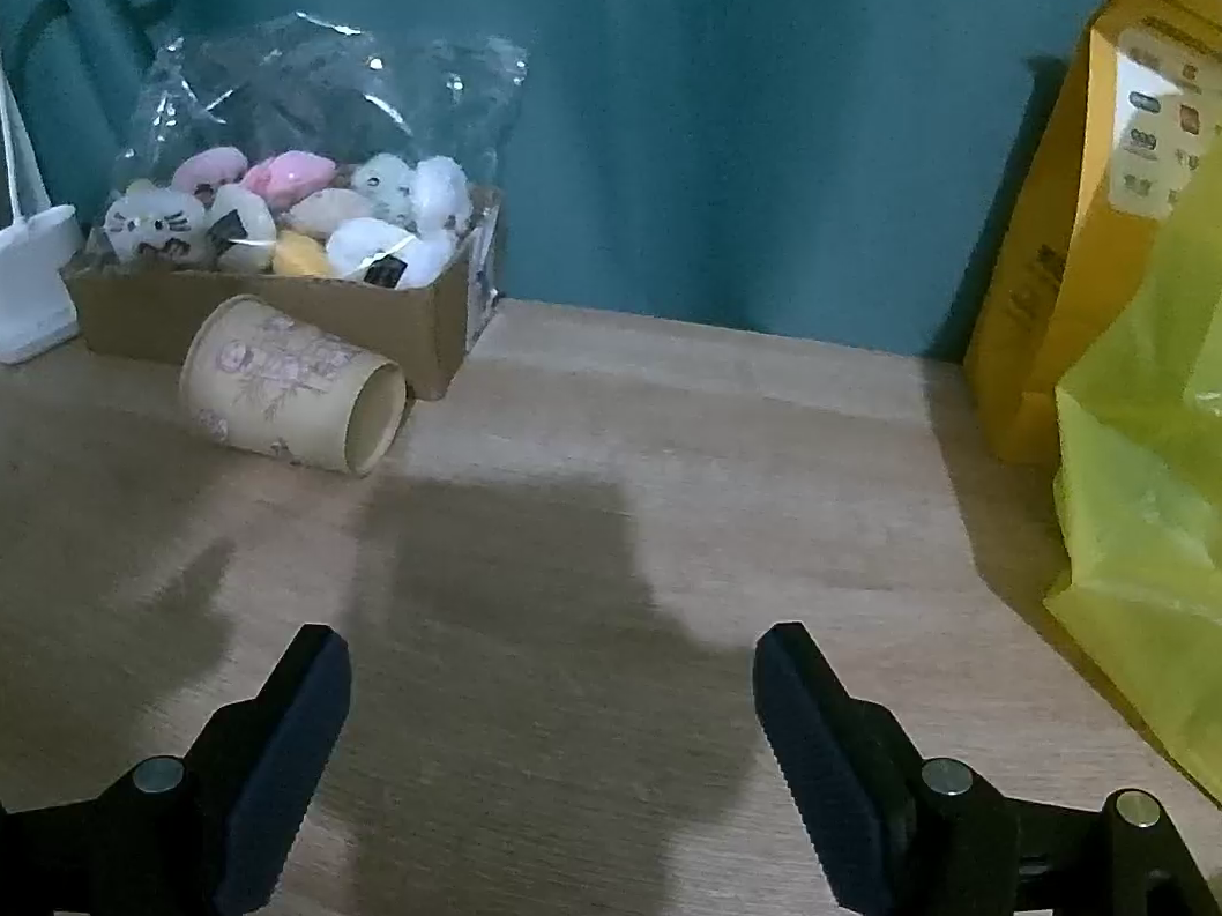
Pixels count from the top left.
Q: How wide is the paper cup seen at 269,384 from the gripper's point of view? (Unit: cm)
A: ~5.7 cm
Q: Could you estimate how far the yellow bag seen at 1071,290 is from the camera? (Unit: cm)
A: ~24.1 cm
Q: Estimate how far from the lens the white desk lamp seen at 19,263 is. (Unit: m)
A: ~0.394 m
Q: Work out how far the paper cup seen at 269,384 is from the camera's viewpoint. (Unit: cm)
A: ~27.6 cm
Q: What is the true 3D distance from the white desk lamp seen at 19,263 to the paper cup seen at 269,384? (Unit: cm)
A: ~30.7 cm
